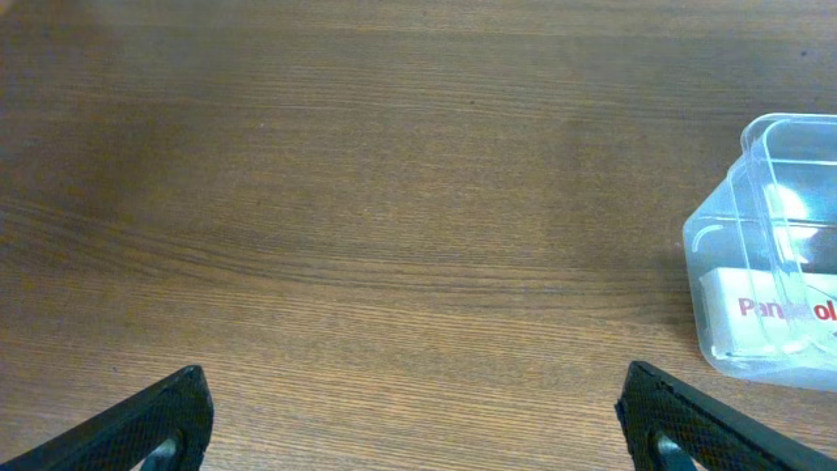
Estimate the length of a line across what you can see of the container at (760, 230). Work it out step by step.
Physical size: about 15.7 cm
Edge pixels: (760, 118), (760, 381)
Apparent size = 381 - 118 = 263 px
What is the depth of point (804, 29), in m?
0.39
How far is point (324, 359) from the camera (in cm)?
28.3
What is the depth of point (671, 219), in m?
0.31
